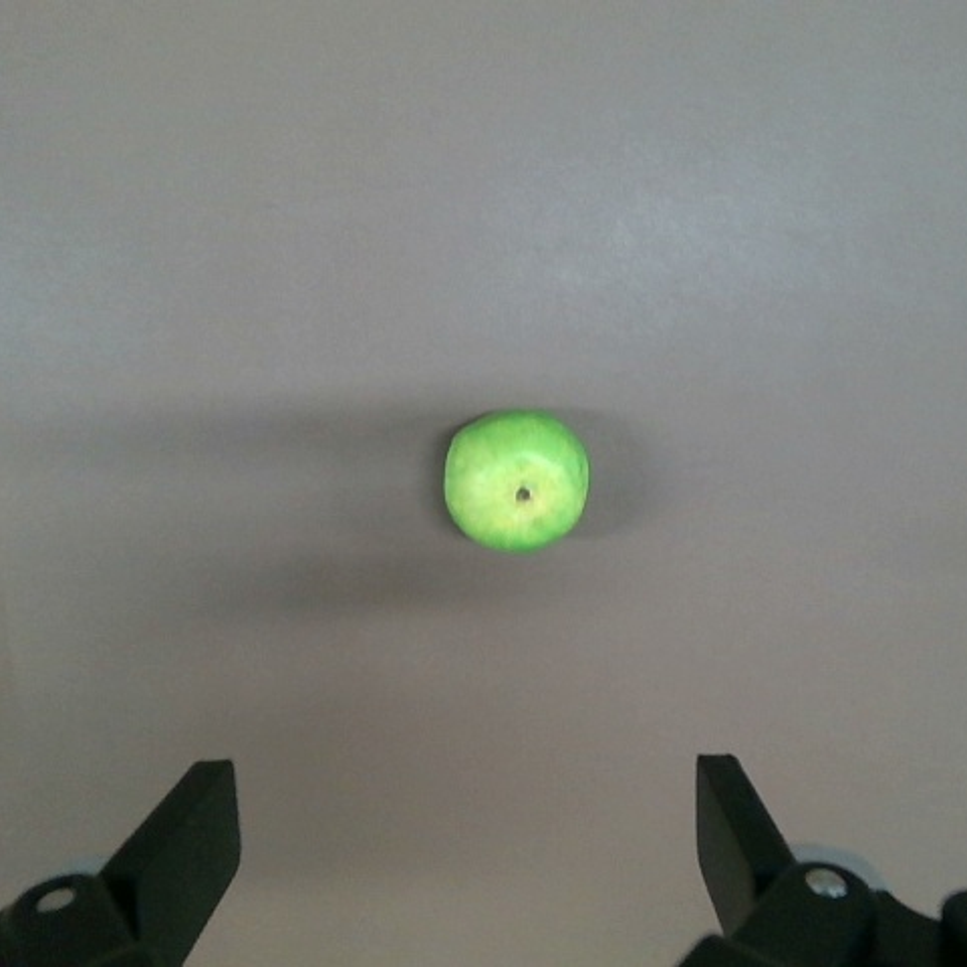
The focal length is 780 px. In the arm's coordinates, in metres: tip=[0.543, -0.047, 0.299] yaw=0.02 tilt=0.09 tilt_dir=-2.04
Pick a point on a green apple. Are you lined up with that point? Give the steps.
Green apple: pixel (516, 484)
Where the gripper would land: (511, 512)
Error right in the picture ≈ 0.002 m
Error up in the picture ≈ 0.015 m
Picture right, in the arm's axes = (cos(yaw), sin(yaw)) = (cos(0.02), sin(0.02)) = (1.000, 0.020)
Picture up, in the arm's axes = (-sin(yaw), cos(yaw)) = (-0.020, 1.000)
Move = error right · picture right + error up · picture up = 0.002 · (1.000, 0.020) + 0.015 · (-0.020, 1.000) = (0.002, 0.015) m
Goal = tip + move = (0.543, -0.047) + (0.002, 0.015) = (0.545, -0.032) m
Length of the move = √(0.002² + 0.015²) = 0.015 m
Lined up (within 0.02 m)? 0.015 < 0.02, so yes
